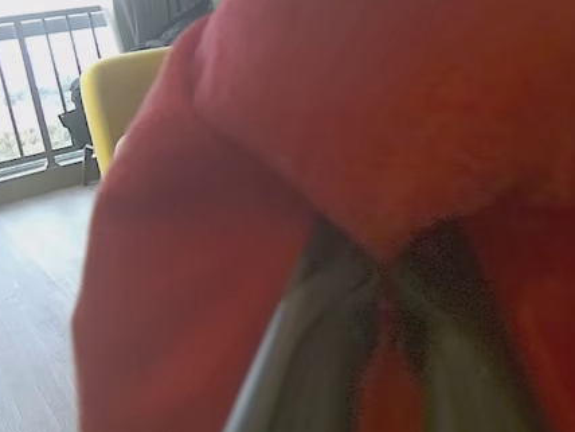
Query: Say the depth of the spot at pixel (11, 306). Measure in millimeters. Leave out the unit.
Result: 1982
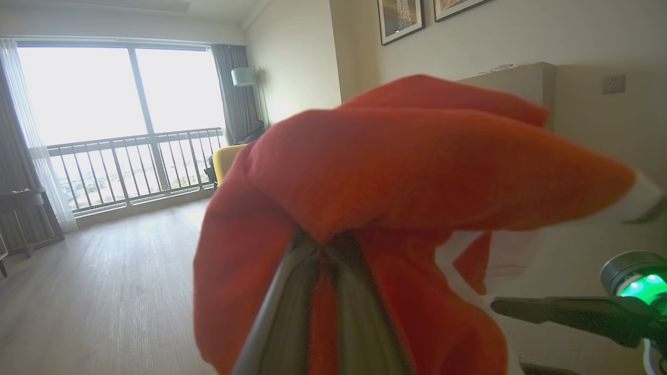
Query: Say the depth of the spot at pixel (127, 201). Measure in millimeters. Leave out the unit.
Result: 2747
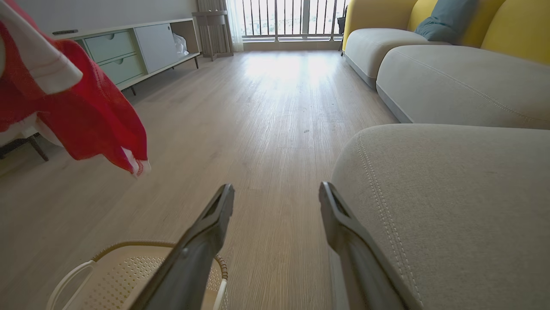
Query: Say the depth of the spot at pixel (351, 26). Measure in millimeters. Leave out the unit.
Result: 2119
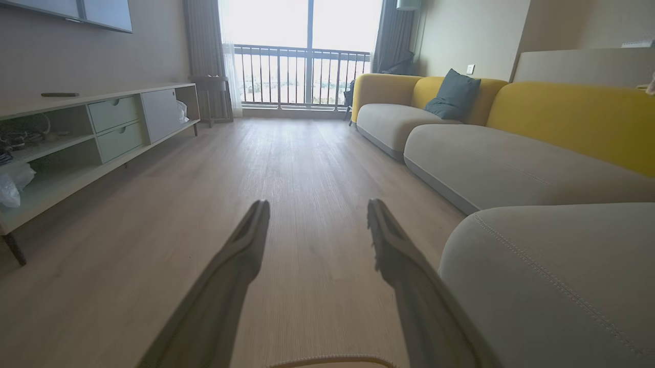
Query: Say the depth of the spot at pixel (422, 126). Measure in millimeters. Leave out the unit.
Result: 1558
